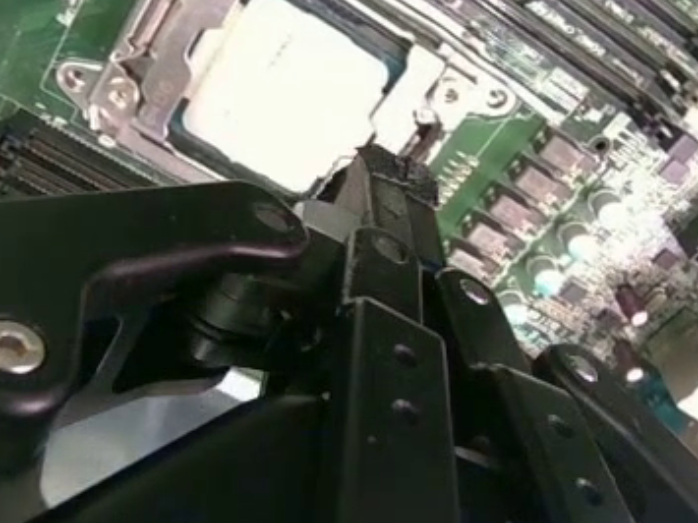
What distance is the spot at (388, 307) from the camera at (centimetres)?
Approximately 10.5 centimetres
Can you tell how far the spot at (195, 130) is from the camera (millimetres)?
Approximately 199 millimetres
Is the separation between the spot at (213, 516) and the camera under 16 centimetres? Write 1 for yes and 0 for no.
1
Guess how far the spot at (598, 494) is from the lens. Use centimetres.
Approximately 8.5 centimetres
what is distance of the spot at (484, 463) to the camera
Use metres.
Approximately 0.093 metres
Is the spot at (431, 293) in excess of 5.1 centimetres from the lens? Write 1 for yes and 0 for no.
1
